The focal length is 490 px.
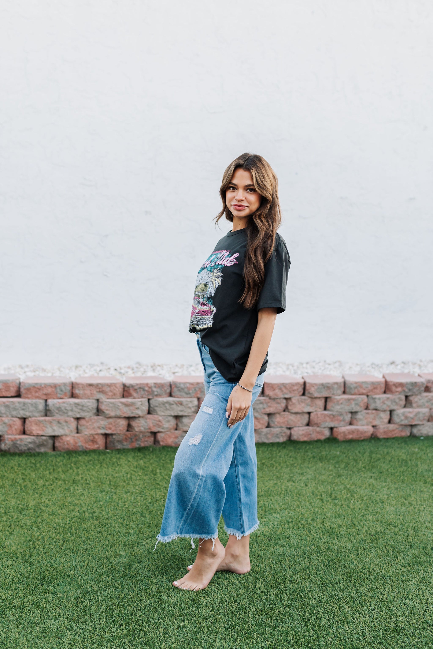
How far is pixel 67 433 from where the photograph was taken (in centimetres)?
374

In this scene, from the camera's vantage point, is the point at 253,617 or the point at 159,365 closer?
the point at 253,617

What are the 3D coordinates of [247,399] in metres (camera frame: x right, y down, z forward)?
(0.13, 0.31, 2.04)

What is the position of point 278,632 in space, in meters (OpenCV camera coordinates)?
(0.25, 1.21, 1.94)

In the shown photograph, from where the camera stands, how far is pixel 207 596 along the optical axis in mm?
2148

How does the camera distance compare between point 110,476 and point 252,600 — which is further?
point 110,476

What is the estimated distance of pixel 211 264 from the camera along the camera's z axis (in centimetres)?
214

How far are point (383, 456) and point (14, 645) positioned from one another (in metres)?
2.94

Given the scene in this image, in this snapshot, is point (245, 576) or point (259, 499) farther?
point (259, 499)

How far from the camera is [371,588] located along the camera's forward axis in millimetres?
2242

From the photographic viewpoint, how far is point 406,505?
3.09 m

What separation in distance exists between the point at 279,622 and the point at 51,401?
235 cm

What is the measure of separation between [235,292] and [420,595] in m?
1.58

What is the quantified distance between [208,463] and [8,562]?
115 cm

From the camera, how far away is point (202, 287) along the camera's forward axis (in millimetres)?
2148

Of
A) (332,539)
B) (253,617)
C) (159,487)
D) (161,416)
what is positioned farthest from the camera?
(161,416)

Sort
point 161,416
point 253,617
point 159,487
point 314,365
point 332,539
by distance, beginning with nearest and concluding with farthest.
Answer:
point 253,617, point 332,539, point 159,487, point 161,416, point 314,365

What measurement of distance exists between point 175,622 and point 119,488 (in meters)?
1.29

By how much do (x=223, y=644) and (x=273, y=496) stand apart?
4.37 ft

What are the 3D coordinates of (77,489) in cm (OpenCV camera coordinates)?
(-88, 105, 314)

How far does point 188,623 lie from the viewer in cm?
197

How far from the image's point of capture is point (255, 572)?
2355 millimetres

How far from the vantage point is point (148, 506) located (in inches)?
116
